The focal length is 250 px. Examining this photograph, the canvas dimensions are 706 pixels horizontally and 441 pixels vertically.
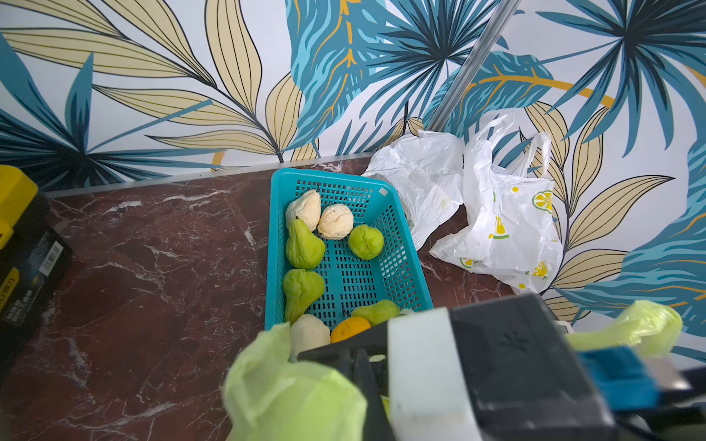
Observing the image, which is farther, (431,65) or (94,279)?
(431,65)

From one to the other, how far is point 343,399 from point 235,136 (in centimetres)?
57.5

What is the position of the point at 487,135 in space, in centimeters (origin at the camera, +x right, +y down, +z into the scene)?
(40.5, -23.4, 73.9)

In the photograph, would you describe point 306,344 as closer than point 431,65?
Yes

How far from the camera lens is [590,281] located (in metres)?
0.60

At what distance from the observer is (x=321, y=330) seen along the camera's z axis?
1.207 feet

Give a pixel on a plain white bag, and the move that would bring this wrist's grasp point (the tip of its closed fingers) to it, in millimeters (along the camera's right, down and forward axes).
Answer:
(420,179), offset (161, -138, 486)

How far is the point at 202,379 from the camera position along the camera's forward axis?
348mm

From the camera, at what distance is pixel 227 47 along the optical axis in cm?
41.5

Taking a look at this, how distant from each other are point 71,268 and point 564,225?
994mm

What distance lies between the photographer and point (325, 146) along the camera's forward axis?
0.70 m

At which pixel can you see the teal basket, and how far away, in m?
(359, 274), 0.520 m

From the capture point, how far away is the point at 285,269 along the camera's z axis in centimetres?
46.4

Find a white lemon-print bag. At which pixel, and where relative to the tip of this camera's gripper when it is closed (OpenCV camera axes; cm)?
(508,229), offset (35.8, -2.8, 47.1)

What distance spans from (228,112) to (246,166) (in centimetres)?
14.0

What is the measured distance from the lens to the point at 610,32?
1.634 ft

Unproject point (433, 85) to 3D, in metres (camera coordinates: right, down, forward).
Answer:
(0.242, -0.374, 0.738)

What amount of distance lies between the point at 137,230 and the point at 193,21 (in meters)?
0.33

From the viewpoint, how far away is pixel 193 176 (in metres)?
0.54
